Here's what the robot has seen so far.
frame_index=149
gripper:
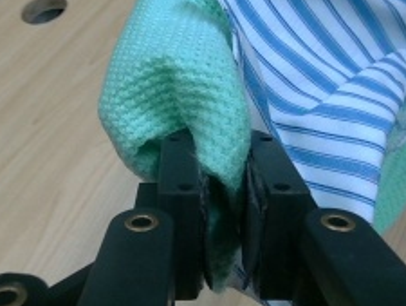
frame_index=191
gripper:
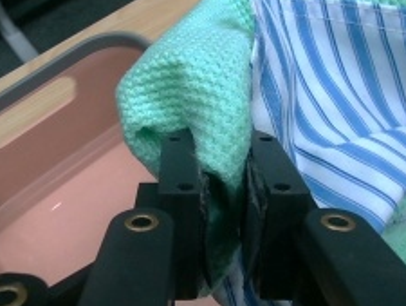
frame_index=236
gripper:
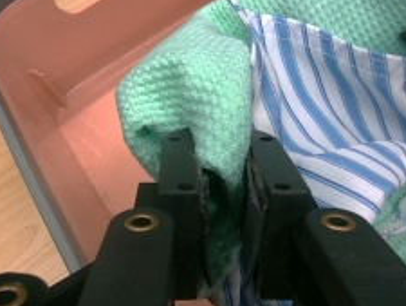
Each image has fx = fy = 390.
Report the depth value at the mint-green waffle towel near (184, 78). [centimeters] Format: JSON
{"value_cm": 9.9}
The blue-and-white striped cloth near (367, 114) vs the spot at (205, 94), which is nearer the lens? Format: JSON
{"value": "spot at (205, 94)"}
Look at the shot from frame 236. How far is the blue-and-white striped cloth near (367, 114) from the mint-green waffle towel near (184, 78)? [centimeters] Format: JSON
{"value_cm": 6.8}
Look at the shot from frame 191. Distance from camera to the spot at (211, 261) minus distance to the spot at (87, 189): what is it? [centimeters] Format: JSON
{"value_cm": -22.7}
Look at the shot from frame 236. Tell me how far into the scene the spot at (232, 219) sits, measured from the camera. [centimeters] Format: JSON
{"value_cm": 10.0}
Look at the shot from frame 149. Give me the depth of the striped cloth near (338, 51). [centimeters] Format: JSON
{"value_cm": 12.9}
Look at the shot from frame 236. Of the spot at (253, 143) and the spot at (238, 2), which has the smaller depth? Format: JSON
{"value": "spot at (253, 143)"}
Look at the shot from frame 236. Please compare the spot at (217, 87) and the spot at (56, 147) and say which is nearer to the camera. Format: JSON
{"value": "spot at (217, 87)"}
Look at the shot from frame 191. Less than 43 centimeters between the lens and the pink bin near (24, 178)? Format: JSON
{"value": true}
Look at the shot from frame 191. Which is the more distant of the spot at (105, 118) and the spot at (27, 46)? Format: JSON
{"value": "spot at (27, 46)"}
